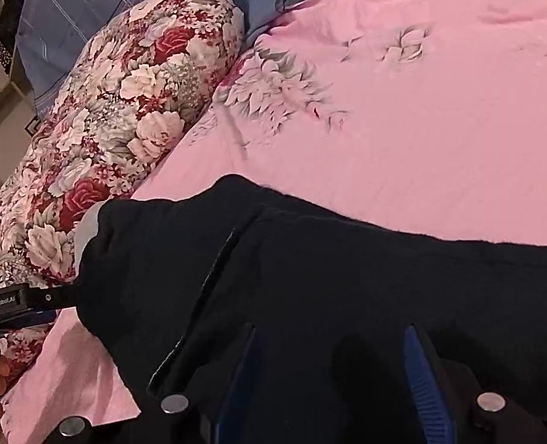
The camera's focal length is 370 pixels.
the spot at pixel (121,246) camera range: 33.8 cm
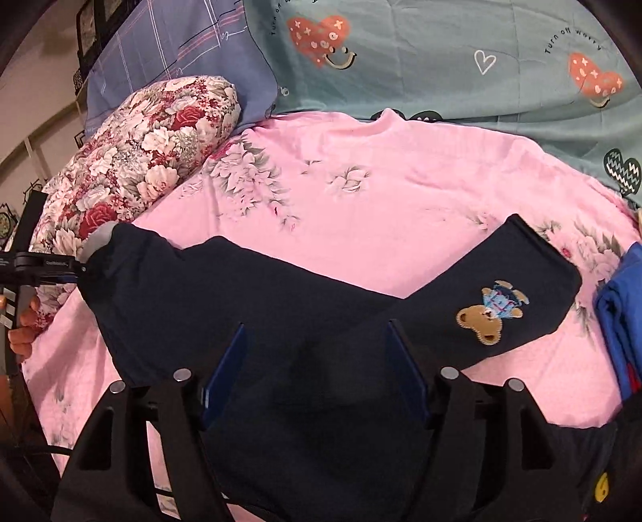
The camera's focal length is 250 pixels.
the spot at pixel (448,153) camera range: 31.6 cm
